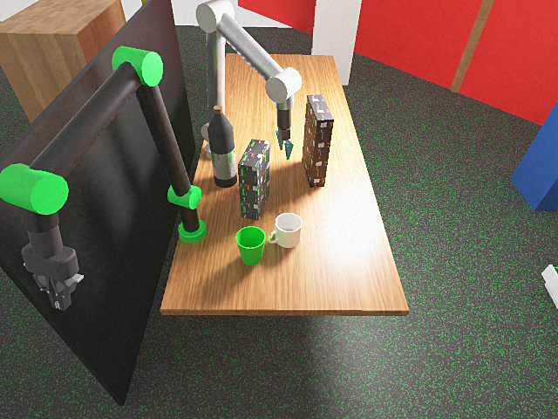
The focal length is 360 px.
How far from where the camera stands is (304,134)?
139.6 centimetres

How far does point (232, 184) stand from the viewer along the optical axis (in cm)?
136.4

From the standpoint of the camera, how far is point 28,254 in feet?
2.10

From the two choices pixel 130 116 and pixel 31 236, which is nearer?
pixel 31 236

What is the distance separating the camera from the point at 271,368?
1621 millimetres

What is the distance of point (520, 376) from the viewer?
1.62 m

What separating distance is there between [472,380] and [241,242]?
129.3 centimetres

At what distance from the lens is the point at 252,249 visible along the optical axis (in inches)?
40.51

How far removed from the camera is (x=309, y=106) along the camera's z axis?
1264 mm

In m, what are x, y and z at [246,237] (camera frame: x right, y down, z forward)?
(-0.101, 0.088, 1.105)

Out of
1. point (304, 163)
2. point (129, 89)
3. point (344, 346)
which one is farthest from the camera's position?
point (344, 346)

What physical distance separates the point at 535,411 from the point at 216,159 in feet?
5.55

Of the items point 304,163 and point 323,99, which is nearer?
point 323,99

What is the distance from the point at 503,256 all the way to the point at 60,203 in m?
2.30

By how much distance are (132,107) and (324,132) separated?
882 mm

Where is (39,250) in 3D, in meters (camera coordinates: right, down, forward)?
(-0.420, 0.071, 0.626)

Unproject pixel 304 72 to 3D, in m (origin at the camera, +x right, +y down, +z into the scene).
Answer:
(0.154, -0.823, 2.140)

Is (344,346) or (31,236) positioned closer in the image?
(31,236)

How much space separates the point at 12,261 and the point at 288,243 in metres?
0.72

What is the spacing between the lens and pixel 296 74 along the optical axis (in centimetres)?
112.1

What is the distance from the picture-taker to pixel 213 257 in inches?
44.19

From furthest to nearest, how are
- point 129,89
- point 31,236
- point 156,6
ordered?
point 156,6 → point 129,89 → point 31,236

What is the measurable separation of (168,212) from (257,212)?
1.07 m
